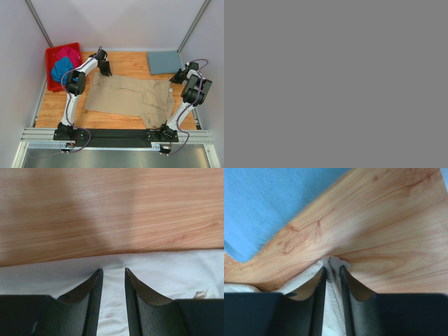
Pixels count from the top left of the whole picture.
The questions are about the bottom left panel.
[INFO] the pale cloth seen at column 157, row 269 depth along approach from the jaw tips: 1.1 in
[INFO] required lateral move for the pale cloth seen at column 157, row 269: right
